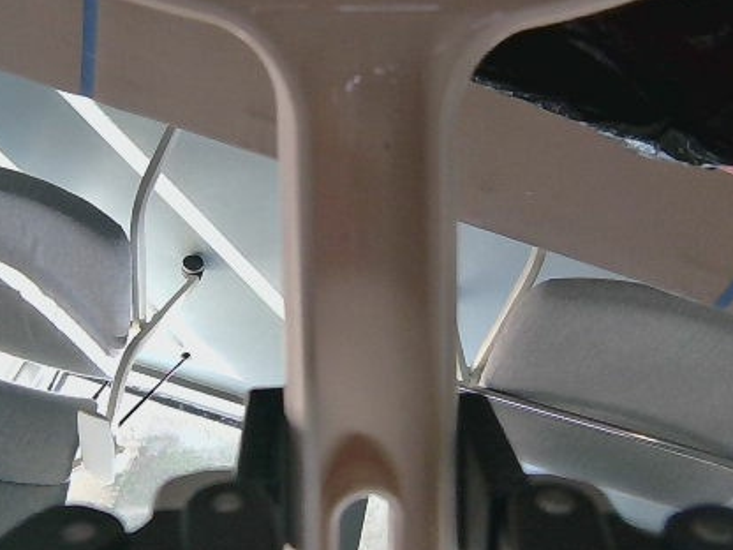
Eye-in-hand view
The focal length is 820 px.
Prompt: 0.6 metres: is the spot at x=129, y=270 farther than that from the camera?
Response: yes

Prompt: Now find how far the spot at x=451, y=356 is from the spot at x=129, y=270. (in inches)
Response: I get 45.6 inches.

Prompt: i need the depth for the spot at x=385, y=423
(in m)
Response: Somewhere near 0.139 metres.

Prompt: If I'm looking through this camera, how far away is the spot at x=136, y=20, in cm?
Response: Its depth is about 51.5 centimetres.

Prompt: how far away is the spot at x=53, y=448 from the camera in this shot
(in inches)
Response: 52.3 inches.

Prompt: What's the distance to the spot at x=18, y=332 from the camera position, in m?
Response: 1.335 metres.

